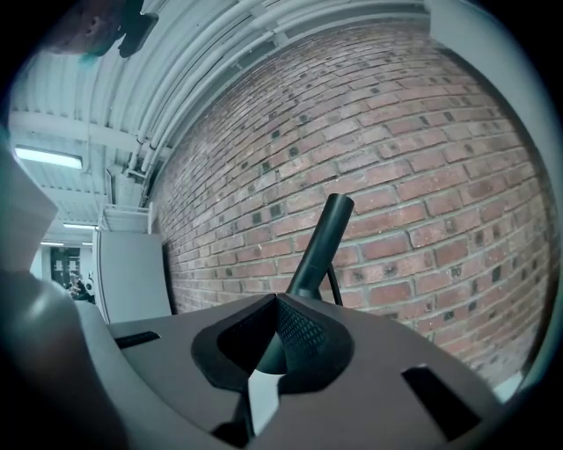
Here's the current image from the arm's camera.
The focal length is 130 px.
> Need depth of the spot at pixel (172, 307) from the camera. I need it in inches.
34.4 inches
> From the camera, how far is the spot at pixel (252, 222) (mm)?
471 millimetres
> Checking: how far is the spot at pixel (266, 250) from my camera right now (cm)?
43.2 centimetres
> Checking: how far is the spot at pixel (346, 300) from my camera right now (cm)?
30.1 centimetres
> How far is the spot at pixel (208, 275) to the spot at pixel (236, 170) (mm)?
522 millimetres
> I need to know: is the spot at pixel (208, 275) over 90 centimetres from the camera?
No
